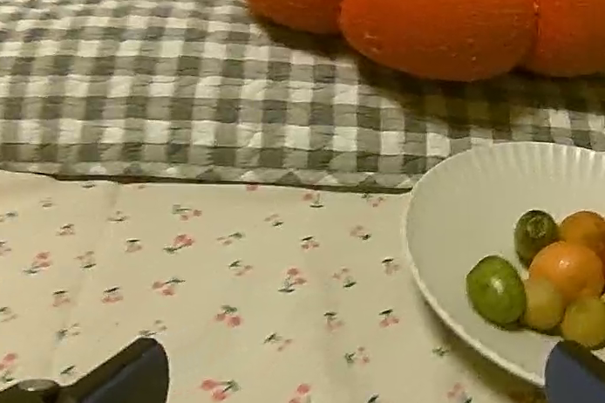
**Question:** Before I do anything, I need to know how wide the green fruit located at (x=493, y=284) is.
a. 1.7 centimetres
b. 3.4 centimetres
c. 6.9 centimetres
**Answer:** b

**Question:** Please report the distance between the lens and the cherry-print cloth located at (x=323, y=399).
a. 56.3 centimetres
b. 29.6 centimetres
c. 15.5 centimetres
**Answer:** b

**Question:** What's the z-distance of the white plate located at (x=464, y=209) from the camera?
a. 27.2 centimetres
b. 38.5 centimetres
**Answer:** b

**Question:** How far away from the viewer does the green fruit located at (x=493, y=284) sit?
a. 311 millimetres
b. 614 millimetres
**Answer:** a

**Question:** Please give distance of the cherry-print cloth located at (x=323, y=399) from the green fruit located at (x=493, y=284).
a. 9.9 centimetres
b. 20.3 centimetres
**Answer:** a

